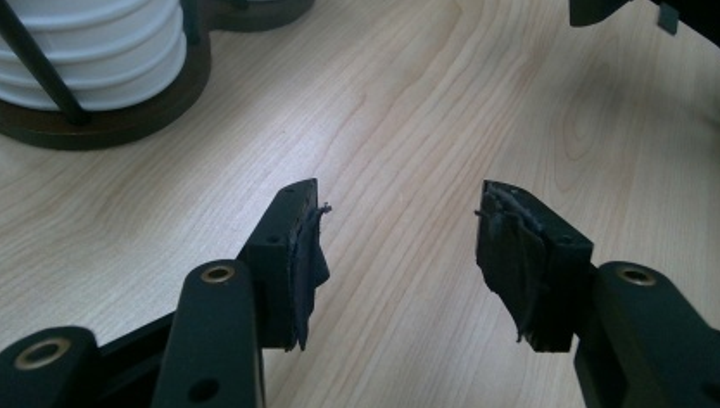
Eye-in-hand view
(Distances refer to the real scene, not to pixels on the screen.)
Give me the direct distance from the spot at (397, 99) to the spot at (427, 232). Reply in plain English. Estimated: 8.4 cm.
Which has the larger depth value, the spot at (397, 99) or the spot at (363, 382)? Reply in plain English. I think the spot at (397, 99).
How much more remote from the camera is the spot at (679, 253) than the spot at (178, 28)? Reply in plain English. Approximately 7.0 cm.
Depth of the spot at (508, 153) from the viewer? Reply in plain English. That's 22.9 cm.
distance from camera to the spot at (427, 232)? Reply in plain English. Close to 18.8 cm.
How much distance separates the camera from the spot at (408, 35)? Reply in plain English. That's 25.0 cm.
